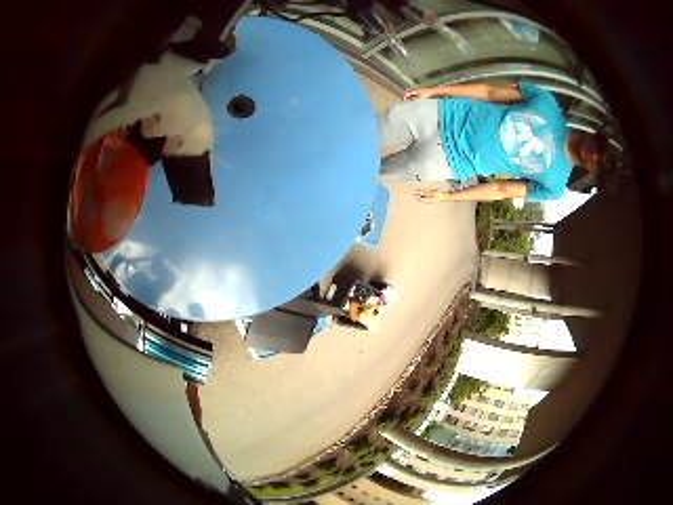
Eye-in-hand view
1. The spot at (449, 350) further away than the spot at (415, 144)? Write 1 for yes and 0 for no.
1
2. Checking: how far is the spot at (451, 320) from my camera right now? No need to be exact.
423cm
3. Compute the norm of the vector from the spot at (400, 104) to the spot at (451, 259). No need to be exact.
410cm
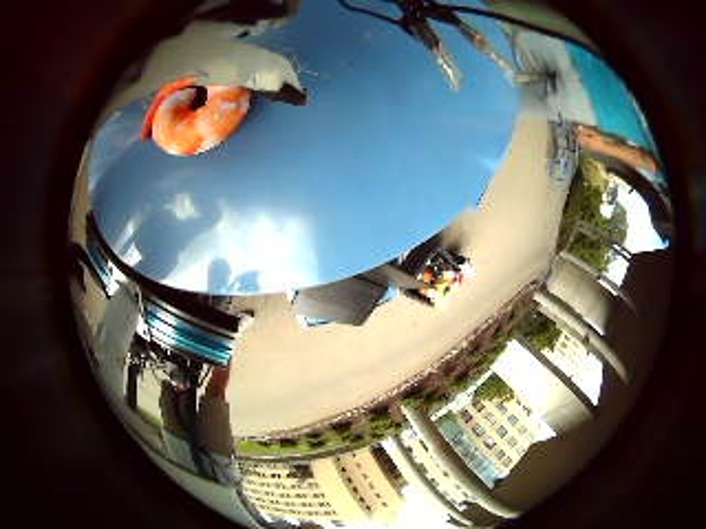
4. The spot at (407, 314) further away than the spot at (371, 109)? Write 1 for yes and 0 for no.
1
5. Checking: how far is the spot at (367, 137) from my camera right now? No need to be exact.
17cm
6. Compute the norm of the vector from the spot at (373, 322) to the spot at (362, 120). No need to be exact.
163cm
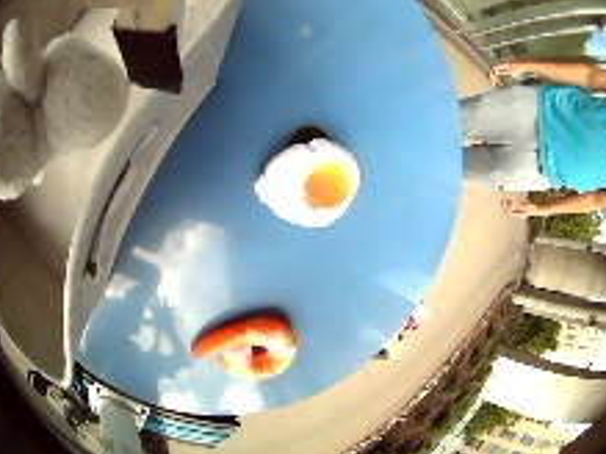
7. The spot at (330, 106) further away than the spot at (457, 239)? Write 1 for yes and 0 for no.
0
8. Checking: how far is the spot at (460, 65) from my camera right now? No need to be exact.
151cm
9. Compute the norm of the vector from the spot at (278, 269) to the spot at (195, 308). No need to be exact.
13cm
